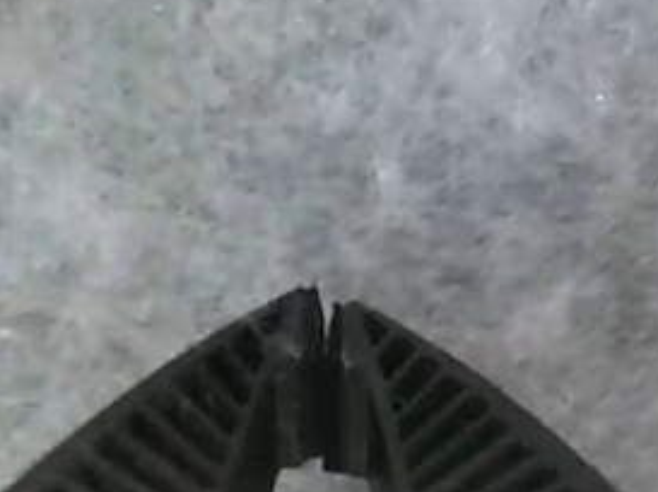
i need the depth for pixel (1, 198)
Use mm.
131mm
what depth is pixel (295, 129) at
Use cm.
13.3cm
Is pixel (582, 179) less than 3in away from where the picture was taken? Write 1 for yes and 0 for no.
0
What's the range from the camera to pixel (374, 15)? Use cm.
13.1cm
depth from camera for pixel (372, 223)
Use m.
0.136m
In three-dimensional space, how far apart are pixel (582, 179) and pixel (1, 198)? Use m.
0.071m
